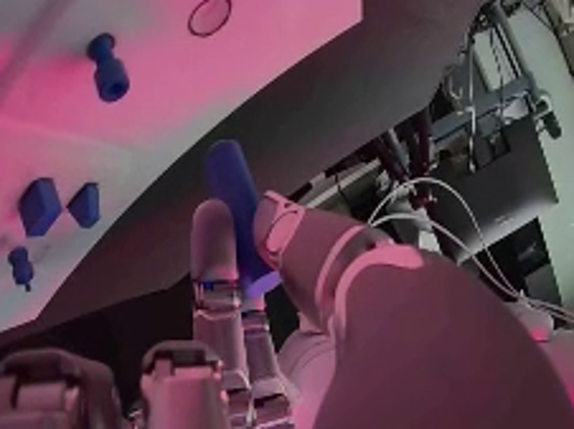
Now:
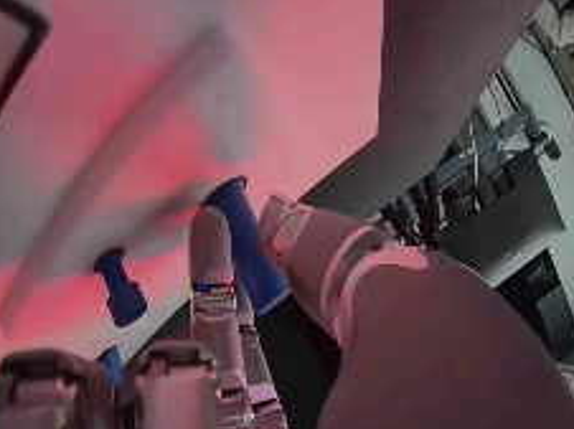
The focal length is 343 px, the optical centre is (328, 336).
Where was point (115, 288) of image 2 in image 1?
[104, 68]
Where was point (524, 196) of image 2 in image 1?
[519, 163]
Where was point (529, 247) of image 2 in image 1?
[520, 214]
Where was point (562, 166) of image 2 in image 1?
[561, 146]
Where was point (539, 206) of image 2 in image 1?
[534, 176]
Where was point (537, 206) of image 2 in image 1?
[532, 176]
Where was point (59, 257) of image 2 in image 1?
[57, 28]
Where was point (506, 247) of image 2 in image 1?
[497, 211]
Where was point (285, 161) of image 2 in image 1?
[271, 11]
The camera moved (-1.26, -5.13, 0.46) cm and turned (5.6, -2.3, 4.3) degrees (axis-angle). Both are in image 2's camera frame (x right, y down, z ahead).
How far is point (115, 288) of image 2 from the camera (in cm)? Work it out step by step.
Match in image 1: (104, 68)
Lens distortion: too large to triangulate
Estimated depth ≈ 10.4 cm
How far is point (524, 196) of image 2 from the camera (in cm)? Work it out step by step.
Match in image 1: (519, 163)
Lens distortion: too large to triangulate
Estimated depth ≈ 125.3 cm
